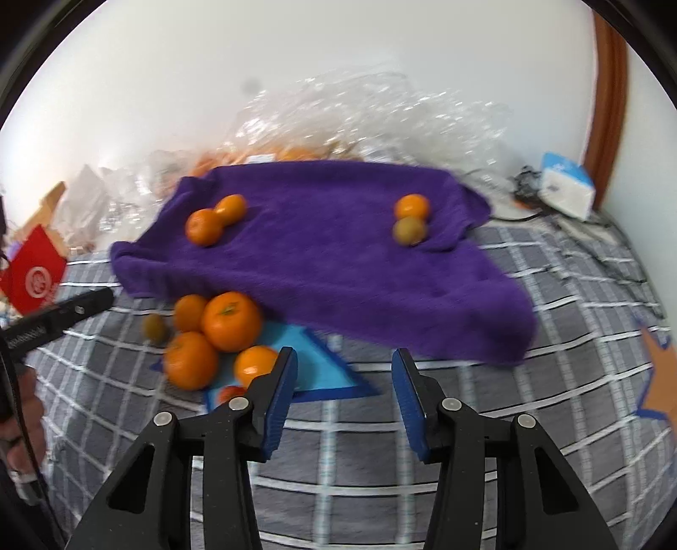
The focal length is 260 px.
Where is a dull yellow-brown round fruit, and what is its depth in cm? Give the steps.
Location: (410, 229)
Endpoints: (392, 231), (427, 231)
Size in pixels = 427 - 392 = 35 px
True size ~ 3.0 cm
Distance = focal length * true size / size in pixels = 260 * 3.0 / 35 = 22.3 cm
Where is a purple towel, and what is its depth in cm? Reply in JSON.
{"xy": [313, 251], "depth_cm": 23.2}
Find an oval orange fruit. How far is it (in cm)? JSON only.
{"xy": [231, 320], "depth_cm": 15.6}
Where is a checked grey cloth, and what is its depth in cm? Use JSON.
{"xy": [344, 482], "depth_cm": 11.3}
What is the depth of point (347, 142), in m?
0.33
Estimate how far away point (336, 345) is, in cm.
17.3
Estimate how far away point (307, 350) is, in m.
0.17
